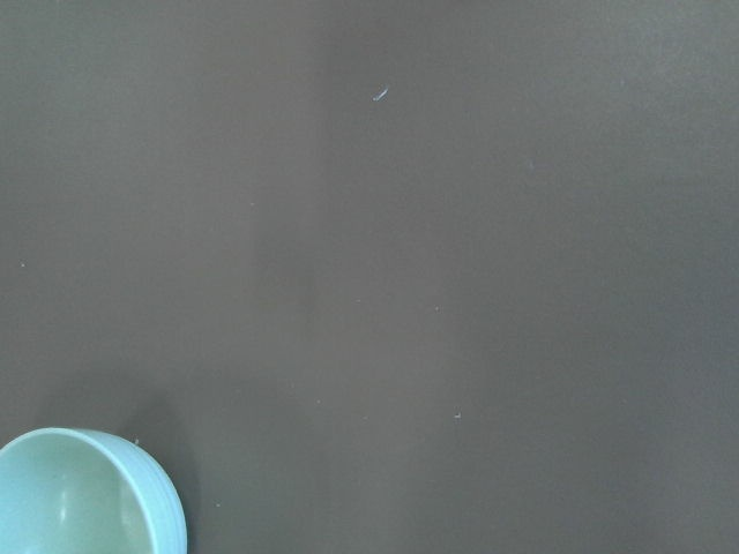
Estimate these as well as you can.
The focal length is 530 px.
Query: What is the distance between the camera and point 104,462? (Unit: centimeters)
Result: 31.1
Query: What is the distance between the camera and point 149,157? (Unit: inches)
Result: 13.7
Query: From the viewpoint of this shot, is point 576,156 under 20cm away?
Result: nope
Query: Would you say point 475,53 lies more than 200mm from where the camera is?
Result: yep
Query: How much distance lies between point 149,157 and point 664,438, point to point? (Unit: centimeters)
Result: 33.3
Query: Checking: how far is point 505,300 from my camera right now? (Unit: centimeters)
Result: 26.8
